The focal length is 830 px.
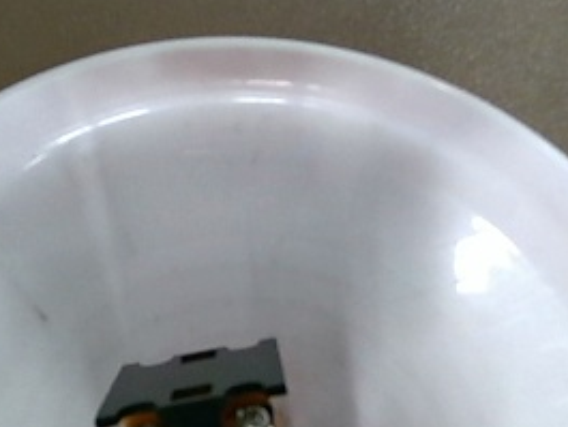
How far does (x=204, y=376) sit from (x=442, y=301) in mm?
50

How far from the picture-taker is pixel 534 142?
0.141m

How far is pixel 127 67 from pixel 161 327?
1.95 inches

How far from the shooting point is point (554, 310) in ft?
0.501

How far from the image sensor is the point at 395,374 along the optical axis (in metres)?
0.160

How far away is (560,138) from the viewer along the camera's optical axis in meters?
0.158

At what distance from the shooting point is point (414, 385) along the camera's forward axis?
15.9 cm

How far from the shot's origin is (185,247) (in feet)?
0.519

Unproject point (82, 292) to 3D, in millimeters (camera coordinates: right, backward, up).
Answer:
(-39, -161, -16)

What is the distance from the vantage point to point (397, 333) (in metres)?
0.158

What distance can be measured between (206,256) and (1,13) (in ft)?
0.193

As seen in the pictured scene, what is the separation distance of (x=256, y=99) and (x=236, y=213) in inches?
0.85

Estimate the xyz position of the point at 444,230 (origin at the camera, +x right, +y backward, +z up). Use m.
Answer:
(0.030, -0.153, -0.003)

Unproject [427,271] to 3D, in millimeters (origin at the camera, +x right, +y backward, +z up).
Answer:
(27, -156, -11)

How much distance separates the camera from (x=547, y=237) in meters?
0.148

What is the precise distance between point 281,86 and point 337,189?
0.021 m

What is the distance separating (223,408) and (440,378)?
0.054 m

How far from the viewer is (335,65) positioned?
0.143 m
